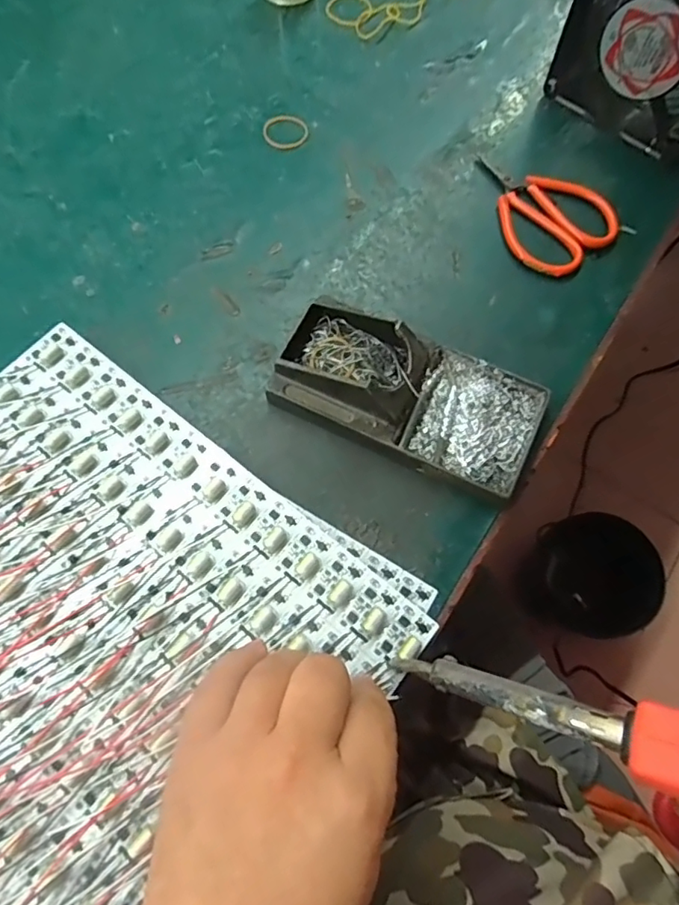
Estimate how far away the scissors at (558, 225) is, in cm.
39.1
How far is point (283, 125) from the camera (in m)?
0.419
